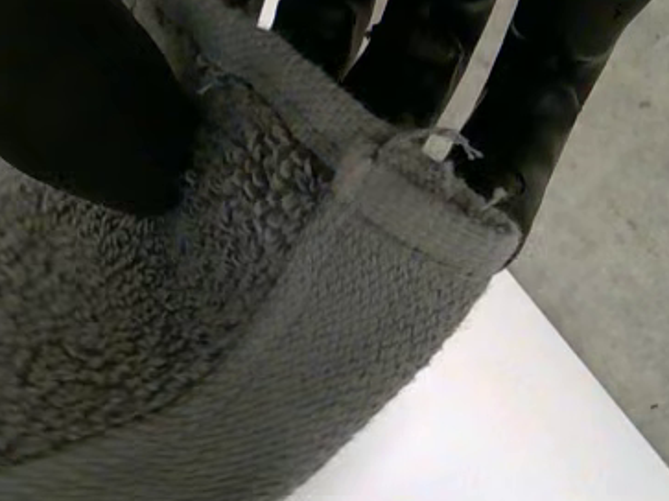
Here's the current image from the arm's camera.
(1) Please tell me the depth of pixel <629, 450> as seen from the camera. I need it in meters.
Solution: 0.495 m
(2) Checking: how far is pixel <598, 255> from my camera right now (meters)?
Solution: 0.526 m
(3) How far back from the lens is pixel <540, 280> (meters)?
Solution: 0.548 m
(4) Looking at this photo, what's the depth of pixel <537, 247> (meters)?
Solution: 0.548 m
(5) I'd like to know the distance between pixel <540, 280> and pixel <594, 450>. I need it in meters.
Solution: 0.130 m
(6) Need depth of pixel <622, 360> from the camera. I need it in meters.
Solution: 0.525 m
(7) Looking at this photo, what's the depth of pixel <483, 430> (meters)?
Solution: 0.409 m
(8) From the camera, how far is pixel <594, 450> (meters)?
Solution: 0.469 m
